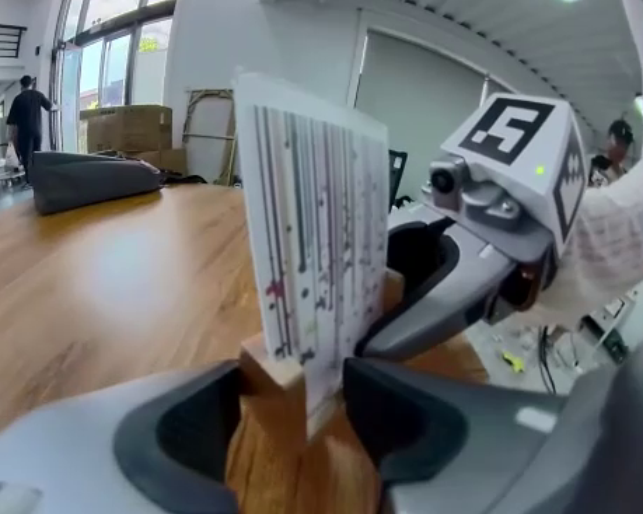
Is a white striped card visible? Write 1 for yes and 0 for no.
1

